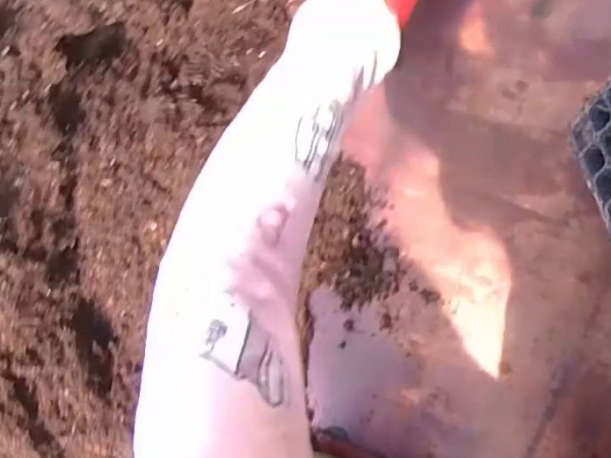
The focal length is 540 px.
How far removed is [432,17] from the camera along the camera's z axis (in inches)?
20.41

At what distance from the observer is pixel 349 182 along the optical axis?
1.793 feet

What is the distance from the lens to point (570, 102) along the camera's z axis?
464 mm

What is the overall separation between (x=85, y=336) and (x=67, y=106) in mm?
265

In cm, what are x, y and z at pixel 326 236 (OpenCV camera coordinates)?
(2.2, 0.7, 54.9)

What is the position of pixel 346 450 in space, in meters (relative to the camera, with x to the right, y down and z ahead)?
(0.032, 0.248, 0.576)

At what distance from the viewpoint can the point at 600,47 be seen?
0.447 m

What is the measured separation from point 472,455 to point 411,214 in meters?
0.266

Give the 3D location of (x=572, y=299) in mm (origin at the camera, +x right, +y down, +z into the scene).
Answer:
(256, 72, 476)

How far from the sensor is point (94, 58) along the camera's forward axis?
1.812ft

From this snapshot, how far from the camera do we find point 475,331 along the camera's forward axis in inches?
20.22

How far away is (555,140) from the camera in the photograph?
18.55 inches

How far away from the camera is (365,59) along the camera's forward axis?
34.4 centimetres

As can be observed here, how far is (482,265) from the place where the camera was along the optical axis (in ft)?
1.666
